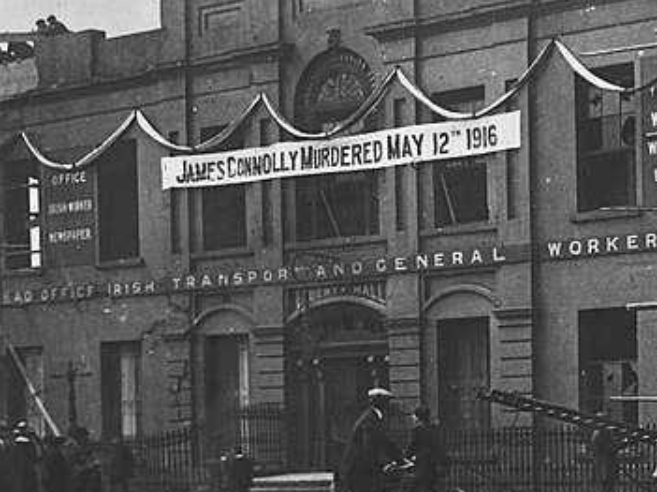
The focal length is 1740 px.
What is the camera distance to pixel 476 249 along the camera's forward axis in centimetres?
2795

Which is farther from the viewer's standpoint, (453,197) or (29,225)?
(29,225)

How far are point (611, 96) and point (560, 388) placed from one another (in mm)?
4589

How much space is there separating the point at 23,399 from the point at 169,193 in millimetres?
5563

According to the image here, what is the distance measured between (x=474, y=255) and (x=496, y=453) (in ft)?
10.9

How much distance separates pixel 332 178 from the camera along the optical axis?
99.1ft

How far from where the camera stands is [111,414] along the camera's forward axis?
33.0m

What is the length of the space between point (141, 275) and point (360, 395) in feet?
17.3

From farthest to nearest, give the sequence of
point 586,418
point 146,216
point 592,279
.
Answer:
1. point 146,216
2. point 592,279
3. point 586,418

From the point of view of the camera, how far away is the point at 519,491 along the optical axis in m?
26.3

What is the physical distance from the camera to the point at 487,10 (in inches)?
1093

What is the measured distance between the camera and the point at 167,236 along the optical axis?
105 ft

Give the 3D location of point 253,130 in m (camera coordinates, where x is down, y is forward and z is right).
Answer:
(-2.04, 30.66, -1.32)

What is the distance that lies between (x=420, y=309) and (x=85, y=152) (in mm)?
8239

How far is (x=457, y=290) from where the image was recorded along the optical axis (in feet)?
92.8

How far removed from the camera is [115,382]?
33.1 metres

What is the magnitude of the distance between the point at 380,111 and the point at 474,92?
65.3 inches

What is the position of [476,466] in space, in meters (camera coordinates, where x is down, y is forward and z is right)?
(3.38, 26.76, 2.26)

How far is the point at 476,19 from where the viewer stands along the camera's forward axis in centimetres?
2799

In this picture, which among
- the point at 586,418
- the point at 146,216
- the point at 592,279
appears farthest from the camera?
the point at 146,216

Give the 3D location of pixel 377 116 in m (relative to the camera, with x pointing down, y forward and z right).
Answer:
(-2.16, 29.05, 0.81)

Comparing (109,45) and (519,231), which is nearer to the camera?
(519,231)
